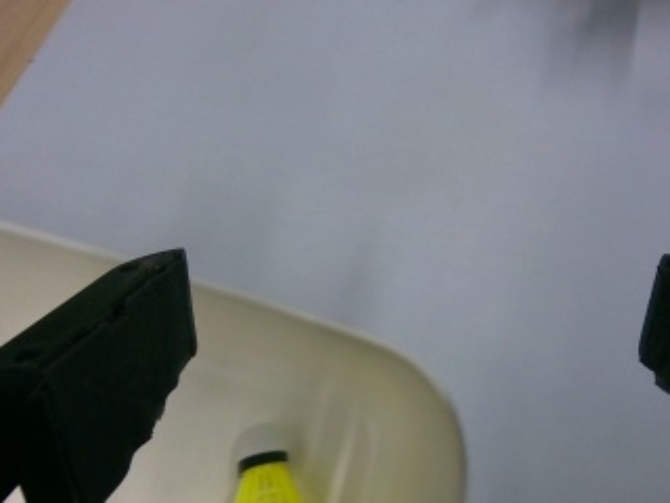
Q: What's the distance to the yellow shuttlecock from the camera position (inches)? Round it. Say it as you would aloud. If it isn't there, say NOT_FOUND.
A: Nine inches.
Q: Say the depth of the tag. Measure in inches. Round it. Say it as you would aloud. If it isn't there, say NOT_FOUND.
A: NOT_FOUND
